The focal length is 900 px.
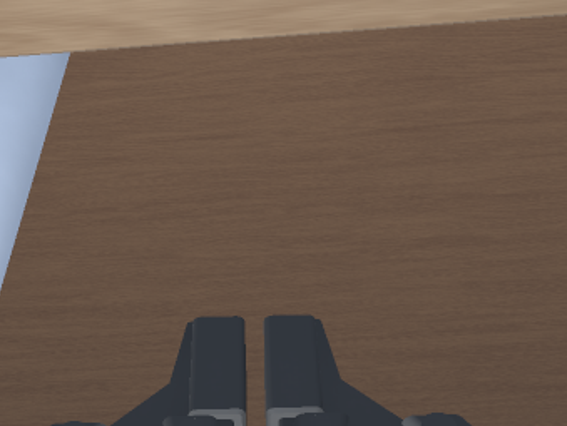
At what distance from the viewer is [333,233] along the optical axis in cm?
145.3

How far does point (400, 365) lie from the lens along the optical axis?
168.4 cm

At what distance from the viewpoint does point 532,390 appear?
5.706 feet

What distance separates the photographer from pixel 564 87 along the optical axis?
4.168 feet

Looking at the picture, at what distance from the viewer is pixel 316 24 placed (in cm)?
37.0

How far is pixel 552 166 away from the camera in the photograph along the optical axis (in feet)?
4.477

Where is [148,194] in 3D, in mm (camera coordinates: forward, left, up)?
(1395, 210, 28)

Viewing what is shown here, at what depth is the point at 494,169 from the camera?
136.8 centimetres

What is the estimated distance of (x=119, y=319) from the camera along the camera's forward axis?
5.222ft

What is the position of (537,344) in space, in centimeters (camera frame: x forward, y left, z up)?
(164.7, -46.7, -24.3)

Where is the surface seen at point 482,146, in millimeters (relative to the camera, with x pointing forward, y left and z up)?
(1338, -294, 98)

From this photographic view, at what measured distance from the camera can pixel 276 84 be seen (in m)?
1.262
